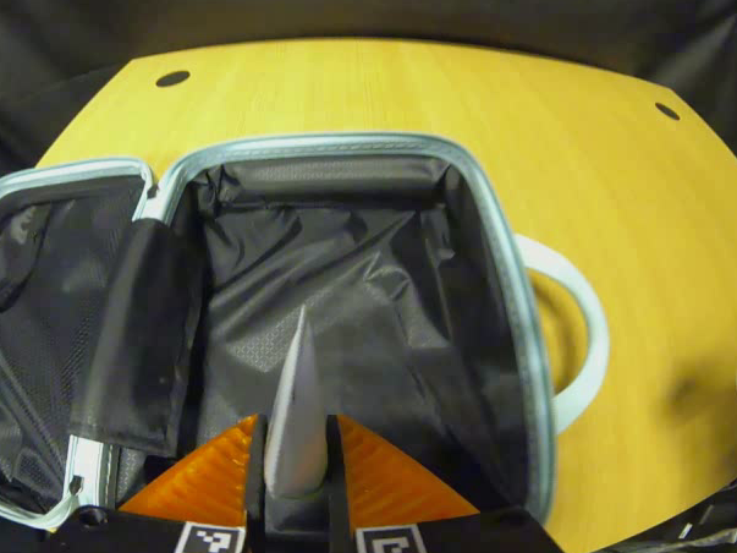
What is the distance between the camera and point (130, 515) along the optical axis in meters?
0.061

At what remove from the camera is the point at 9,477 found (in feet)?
0.457

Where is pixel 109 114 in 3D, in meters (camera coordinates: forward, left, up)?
(0.425, 0.362, 0.268)

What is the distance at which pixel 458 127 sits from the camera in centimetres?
40.8

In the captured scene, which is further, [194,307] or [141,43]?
[141,43]

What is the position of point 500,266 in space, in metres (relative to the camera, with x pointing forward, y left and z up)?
(0.221, -0.078, 0.006)

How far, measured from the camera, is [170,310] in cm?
22.0

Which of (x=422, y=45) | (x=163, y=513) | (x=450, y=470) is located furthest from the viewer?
(x=422, y=45)

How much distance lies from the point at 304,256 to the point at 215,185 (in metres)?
0.097

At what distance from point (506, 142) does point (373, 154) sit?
0.684ft

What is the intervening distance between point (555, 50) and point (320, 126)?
511 millimetres

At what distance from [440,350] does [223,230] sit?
0.642 feet

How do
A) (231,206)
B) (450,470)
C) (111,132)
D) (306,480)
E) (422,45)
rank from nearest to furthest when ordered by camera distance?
(306,480) → (450,470) → (231,206) → (111,132) → (422,45)

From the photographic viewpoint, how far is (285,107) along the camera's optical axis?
16.61 inches

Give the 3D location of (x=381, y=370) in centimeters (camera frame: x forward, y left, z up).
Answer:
(24.4, -1.0, -6.8)

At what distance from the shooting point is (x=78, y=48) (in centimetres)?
44.8

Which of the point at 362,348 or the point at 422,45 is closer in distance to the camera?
the point at 362,348

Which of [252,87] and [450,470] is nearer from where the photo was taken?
[450,470]

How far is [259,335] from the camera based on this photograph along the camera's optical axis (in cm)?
25.5

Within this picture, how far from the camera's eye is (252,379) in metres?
0.237

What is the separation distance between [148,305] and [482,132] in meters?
0.389

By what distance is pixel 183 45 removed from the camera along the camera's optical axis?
517 millimetres

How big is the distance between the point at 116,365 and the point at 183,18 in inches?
25.07
